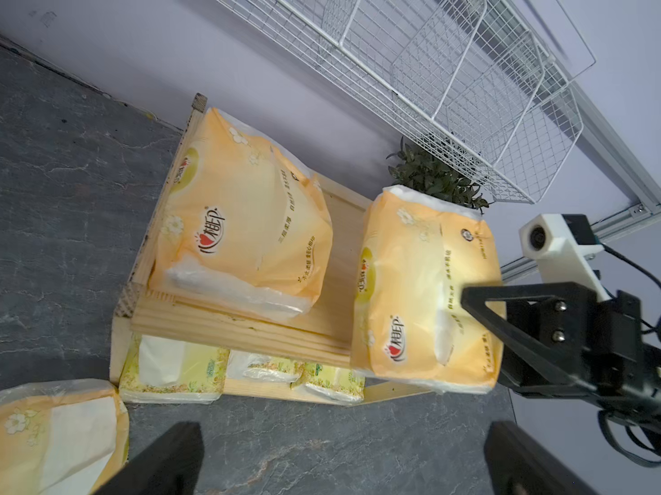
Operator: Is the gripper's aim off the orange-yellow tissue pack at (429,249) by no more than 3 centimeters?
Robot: no
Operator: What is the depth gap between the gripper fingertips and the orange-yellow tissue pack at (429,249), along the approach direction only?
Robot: About 140 millimeters along the axis.
